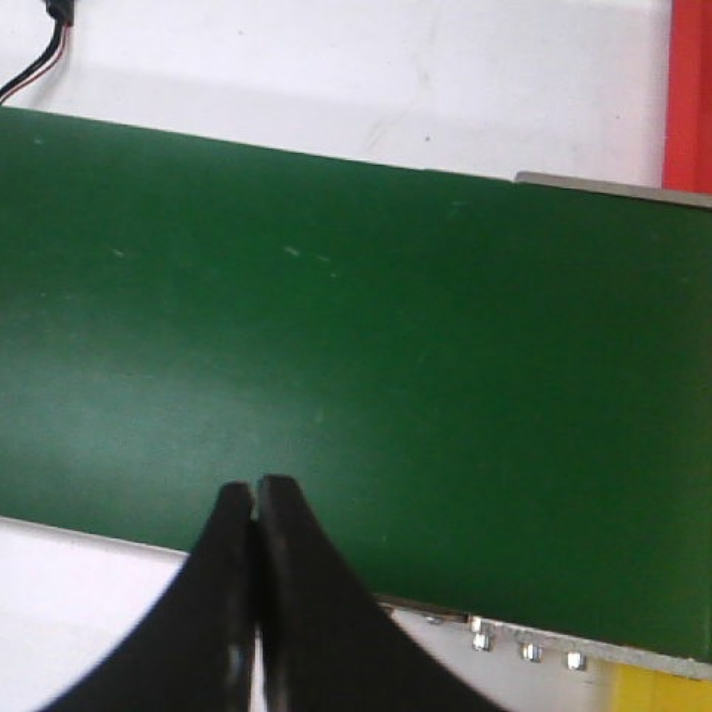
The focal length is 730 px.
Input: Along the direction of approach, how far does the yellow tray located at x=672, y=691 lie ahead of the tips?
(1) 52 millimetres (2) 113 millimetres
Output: 2
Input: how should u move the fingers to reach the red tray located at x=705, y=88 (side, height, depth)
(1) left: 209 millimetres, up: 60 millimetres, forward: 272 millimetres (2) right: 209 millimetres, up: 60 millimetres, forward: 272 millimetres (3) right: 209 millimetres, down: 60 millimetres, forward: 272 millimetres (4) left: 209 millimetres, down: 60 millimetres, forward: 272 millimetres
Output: 2
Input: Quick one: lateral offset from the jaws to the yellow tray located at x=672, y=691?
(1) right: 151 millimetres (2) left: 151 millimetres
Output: 1
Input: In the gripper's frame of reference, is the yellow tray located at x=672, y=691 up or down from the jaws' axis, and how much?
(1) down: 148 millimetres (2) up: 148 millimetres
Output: 1
